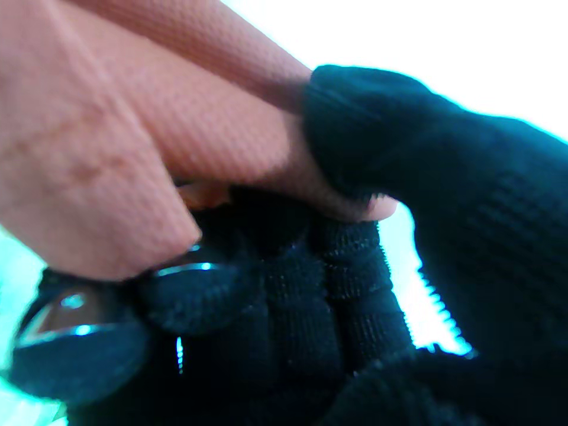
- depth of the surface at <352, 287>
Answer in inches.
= 4.0
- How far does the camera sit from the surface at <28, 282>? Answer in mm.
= 331
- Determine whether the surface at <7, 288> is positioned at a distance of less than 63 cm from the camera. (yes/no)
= yes
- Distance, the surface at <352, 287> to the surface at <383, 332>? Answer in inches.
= 0.6
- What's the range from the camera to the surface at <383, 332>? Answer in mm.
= 97
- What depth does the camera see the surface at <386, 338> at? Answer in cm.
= 9.6
